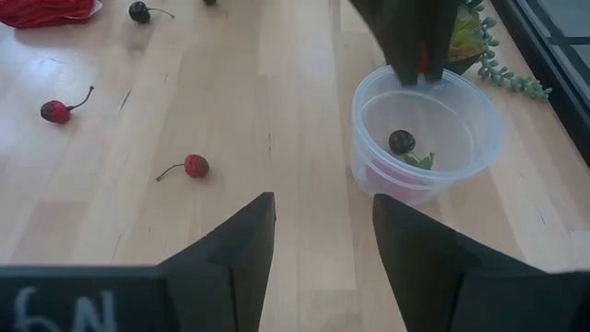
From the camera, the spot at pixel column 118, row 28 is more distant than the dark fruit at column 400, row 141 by 12.9 cm.
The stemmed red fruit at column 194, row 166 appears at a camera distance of 27.3 cm.
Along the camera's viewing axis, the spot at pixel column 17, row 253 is 24.5 cm out.
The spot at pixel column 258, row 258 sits 8.0 cm from the camera.
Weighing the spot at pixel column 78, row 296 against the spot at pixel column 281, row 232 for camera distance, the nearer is the spot at pixel column 78, row 296.
